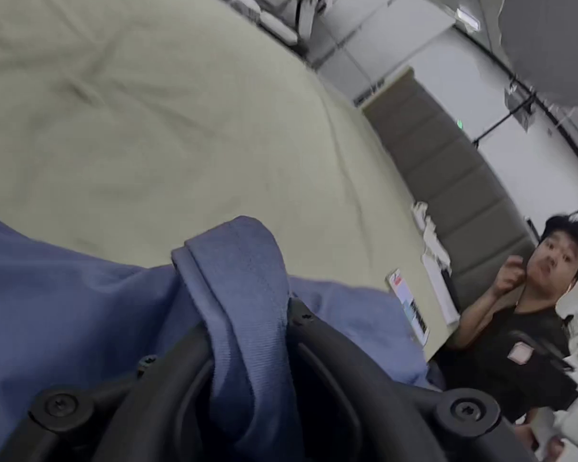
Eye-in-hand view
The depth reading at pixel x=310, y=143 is 513 mm.
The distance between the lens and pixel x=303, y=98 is 663 mm.
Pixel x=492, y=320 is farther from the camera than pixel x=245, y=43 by 120 mm.
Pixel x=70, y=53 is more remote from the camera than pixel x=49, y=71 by 23 mm.
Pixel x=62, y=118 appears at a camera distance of 150 mm.
